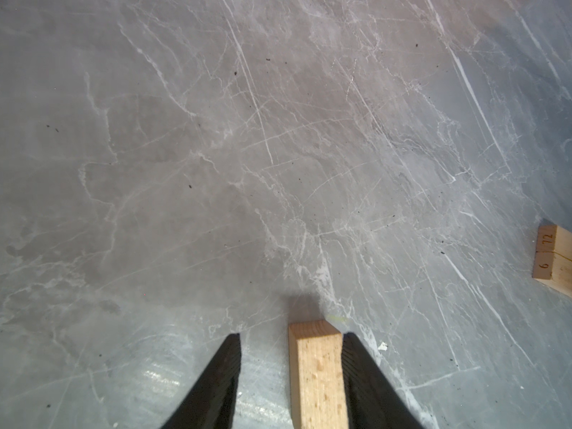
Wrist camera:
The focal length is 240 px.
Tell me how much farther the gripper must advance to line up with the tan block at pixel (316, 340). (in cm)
Something like 3.7 cm.
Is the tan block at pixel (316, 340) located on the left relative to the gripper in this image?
no
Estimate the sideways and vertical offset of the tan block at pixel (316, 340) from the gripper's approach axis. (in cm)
Go 1.6 cm to the right and 4.5 cm down.
